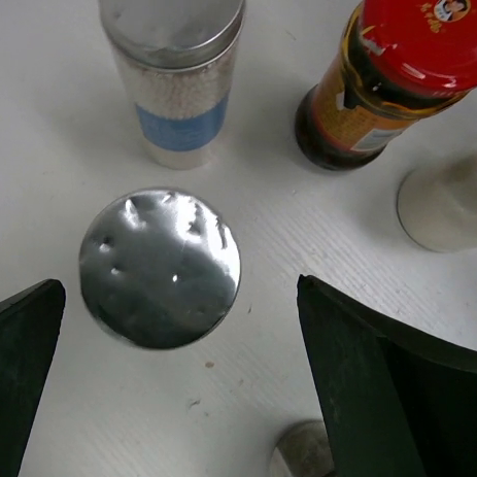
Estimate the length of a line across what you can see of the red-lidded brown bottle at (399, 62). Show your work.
Actual span ≈ 6.1 cm
Edge pixels: (360, 4), (435, 113)
Apparent span = √((435 - 360)² + (113 - 4)²) = 132 px
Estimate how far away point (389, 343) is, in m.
0.08
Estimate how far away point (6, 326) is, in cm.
10.6
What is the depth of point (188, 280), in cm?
13.7
